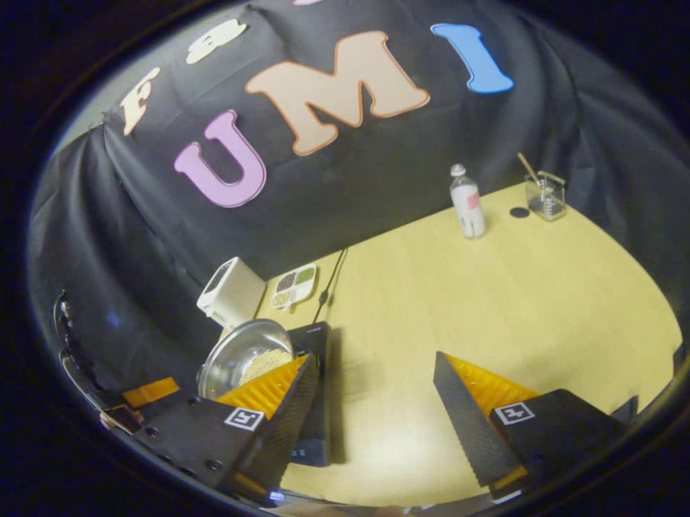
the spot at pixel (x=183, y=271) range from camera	738 millimetres
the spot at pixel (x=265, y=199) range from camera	589 millimetres
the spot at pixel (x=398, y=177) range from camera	560 millimetres
